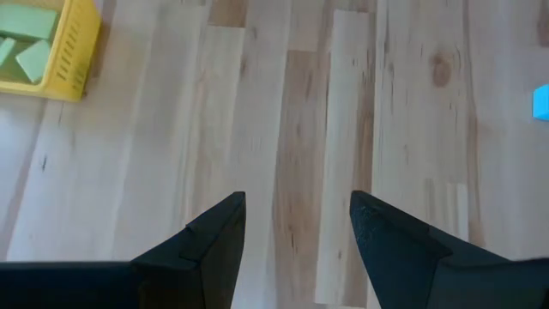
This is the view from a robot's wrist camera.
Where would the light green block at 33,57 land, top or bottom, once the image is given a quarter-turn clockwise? top
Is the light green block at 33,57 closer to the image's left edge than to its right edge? yes
